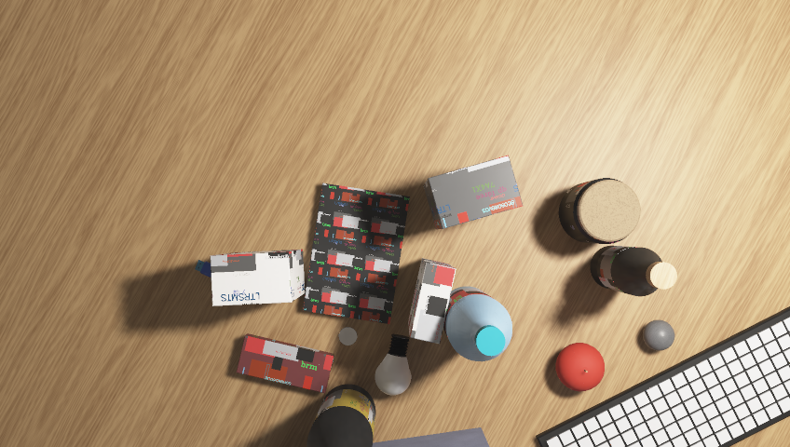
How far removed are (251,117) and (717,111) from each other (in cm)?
64.2

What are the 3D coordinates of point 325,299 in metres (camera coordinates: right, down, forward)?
(-0.094, 0.103, 1.180)

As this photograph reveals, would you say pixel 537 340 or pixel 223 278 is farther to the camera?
pixel 537 340

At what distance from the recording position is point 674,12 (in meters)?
1.20

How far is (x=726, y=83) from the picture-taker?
1.20 m

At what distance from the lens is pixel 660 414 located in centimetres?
117.8

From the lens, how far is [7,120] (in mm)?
1199

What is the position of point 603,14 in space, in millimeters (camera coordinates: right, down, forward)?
(287, -289, 1200)

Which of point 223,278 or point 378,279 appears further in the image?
point 378,279

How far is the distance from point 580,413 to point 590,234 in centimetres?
27.1

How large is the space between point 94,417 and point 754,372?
902 millimetres

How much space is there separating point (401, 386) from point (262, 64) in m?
0.48

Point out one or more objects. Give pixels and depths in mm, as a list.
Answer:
- box (285, 363): 1171 mm

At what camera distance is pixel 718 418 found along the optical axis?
3.864ft

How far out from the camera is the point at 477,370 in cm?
119.5

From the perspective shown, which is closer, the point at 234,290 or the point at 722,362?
the point at 234,290

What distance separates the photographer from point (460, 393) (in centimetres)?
119.5

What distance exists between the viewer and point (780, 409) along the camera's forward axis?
3.874 feet
